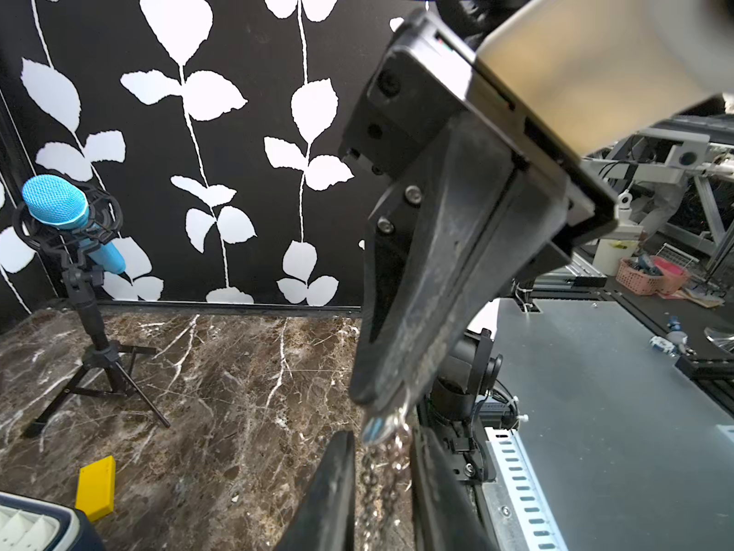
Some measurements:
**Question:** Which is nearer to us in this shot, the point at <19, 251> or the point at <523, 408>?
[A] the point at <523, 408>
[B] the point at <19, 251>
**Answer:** [A]

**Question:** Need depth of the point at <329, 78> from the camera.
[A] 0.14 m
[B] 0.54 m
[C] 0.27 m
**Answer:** [B]

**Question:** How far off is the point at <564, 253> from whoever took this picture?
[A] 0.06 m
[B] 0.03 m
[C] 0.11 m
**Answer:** [C]

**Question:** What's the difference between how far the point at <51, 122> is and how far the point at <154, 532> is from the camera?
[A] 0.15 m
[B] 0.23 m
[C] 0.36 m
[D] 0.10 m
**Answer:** [B]

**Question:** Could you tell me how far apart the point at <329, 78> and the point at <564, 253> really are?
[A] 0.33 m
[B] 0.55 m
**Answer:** [B]

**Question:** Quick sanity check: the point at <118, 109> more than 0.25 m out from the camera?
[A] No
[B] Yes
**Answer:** [B]

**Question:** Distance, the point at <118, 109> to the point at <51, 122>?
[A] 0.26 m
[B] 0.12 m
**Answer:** [B]

